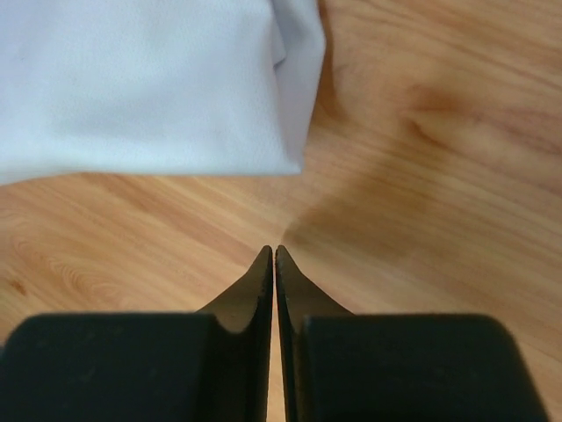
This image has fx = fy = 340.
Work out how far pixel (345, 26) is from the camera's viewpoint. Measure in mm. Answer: ~113 millimetres.
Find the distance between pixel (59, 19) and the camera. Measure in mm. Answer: ~119 millimetres.
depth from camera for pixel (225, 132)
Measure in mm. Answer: ~105 millimetres.
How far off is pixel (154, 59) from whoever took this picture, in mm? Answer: ~110 millimetres.
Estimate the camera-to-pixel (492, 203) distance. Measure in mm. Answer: ~117 millimetres.
